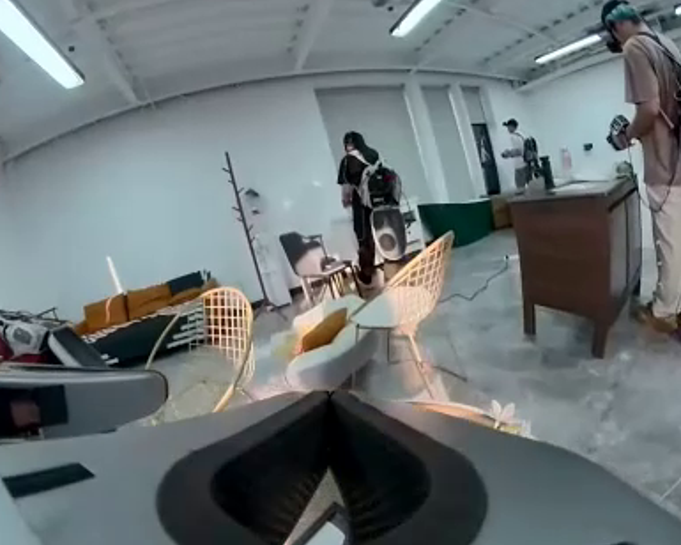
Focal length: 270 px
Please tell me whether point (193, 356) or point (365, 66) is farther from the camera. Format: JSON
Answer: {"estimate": "point (365, 66)"}
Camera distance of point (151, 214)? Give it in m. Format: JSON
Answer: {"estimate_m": 2.58}
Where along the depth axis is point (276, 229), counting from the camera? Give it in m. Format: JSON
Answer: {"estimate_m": 3.09}
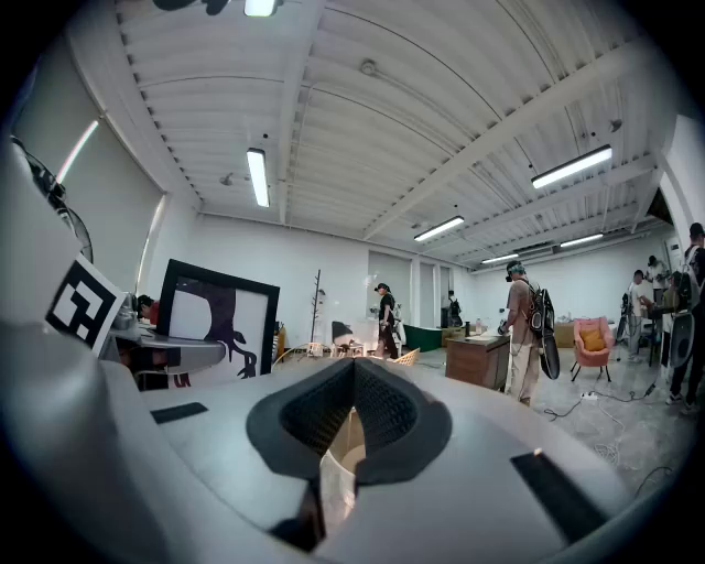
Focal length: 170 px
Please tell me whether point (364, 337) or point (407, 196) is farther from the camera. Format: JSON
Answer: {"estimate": "point (364, 337)"}
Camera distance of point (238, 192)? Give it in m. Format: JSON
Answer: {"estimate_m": 2.48}
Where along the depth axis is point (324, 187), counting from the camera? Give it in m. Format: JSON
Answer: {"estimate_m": 2.47}
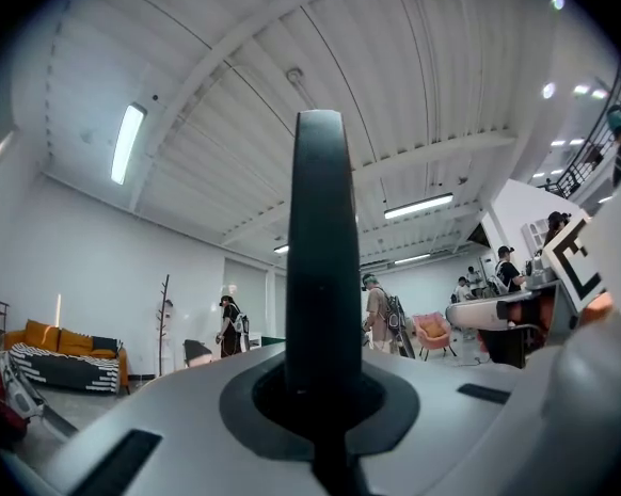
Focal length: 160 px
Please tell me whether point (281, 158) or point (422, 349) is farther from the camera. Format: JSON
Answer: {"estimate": "point (422, 349)"}
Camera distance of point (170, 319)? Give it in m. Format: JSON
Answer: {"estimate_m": 2.06}
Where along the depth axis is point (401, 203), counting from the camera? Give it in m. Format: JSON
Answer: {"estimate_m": 2.71}
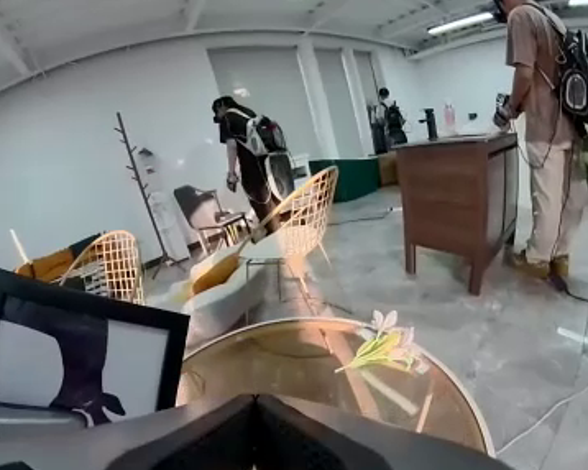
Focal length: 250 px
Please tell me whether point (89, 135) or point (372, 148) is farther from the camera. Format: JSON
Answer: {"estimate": "point (372, 148)"}
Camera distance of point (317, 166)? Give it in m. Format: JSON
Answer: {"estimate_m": 3.45}
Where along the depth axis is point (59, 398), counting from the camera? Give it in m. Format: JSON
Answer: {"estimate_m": 0.10}
